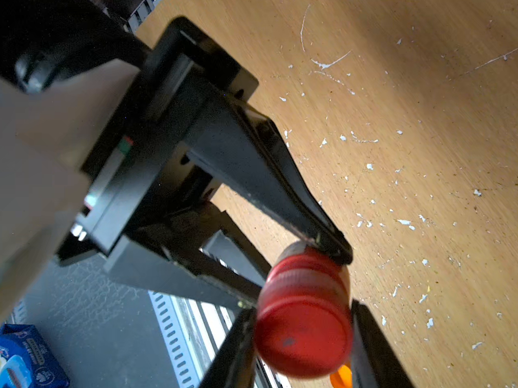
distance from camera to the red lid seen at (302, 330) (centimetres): 8.2
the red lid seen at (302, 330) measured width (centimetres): 2.9
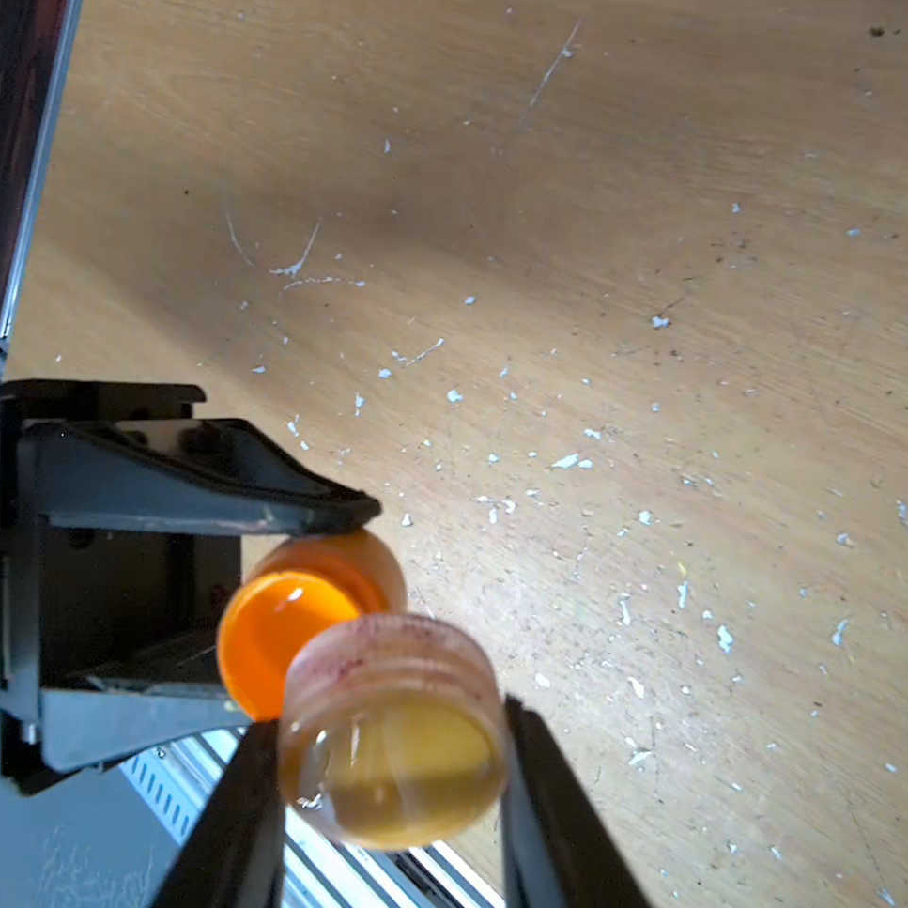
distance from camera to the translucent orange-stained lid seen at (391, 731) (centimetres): 7.9
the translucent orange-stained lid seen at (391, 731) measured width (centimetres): 3.0
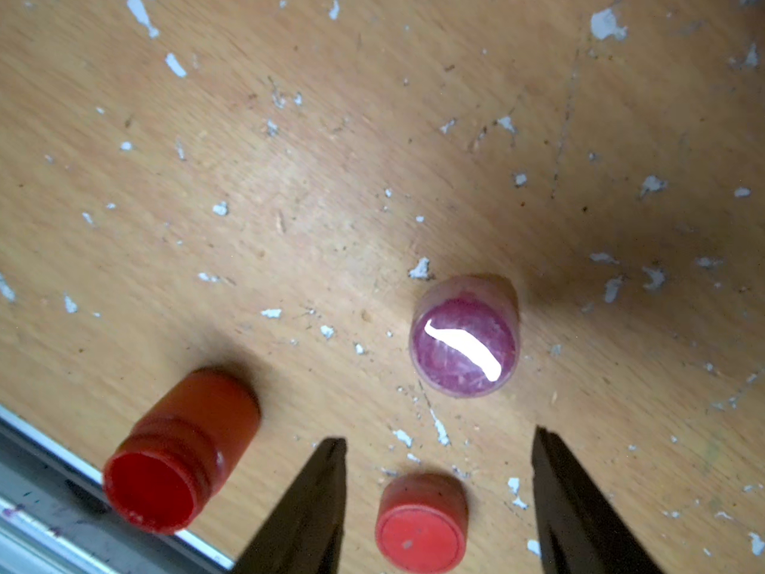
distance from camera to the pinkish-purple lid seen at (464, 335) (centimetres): 11.3
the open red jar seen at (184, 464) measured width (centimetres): 3.1
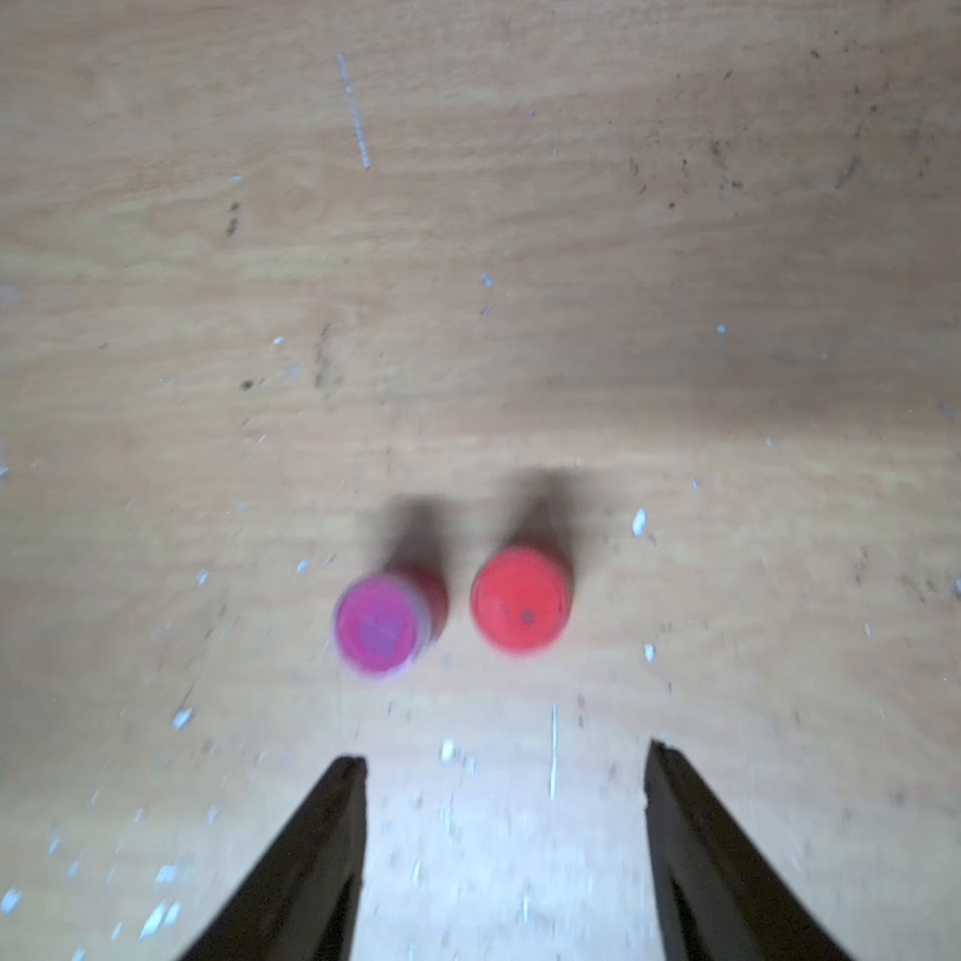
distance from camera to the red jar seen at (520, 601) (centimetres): 17.2
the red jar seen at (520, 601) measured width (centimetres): 3.2
